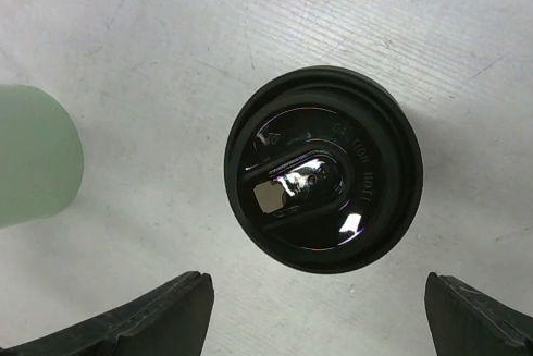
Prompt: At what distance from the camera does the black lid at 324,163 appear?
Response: About 17.1 centimeters.

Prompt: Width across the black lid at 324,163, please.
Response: About 8.1 centimeters.

